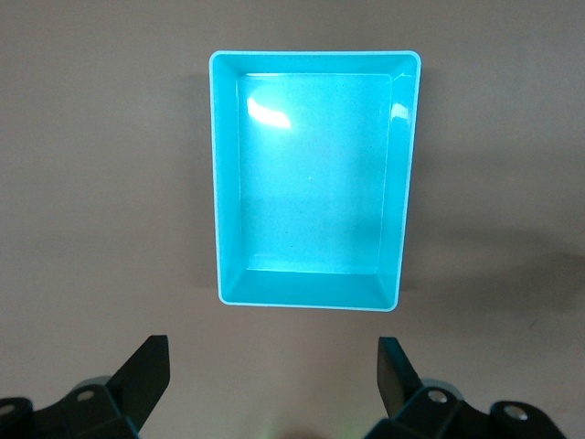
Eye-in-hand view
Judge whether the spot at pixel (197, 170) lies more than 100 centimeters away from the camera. nope
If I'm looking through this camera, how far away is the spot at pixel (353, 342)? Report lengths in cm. 60.2 centimeters
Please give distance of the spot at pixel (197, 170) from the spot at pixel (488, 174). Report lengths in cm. 43.3 centimeters
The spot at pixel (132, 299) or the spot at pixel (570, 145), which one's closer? the spot at pixel (570, 145)
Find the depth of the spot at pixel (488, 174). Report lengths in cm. 51.7 centimeters
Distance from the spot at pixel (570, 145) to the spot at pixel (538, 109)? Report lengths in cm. 7.2 centimeters
